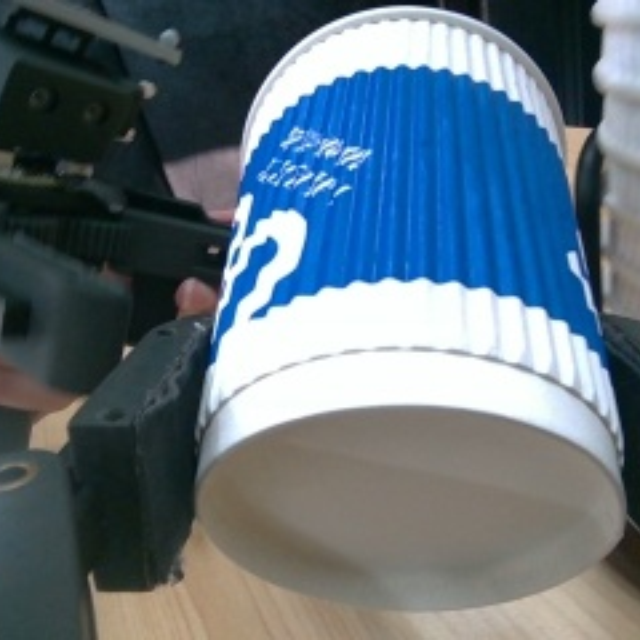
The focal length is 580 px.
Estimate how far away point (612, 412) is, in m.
0.07
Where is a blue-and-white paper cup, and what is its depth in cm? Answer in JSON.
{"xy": [412, 481], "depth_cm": 7.2}
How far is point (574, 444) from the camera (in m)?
0.07
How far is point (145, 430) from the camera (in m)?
0.07
